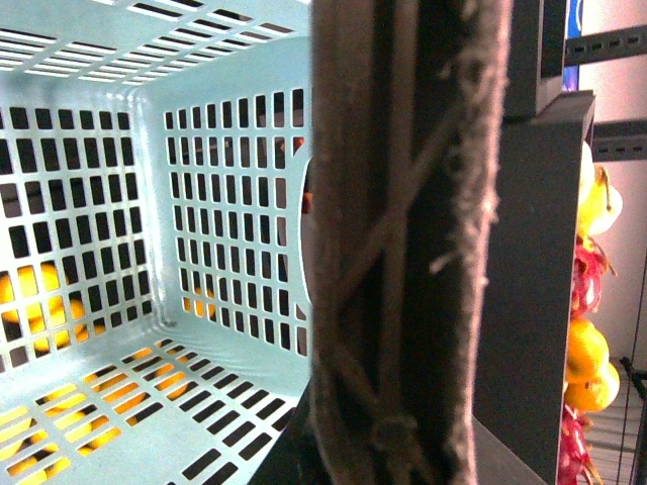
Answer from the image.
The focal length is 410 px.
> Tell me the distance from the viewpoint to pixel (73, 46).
Approx. 182 mm.
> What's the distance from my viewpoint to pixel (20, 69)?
Approx. 180 mm.
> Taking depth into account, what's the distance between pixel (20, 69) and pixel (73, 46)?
Approx. 25 mm.
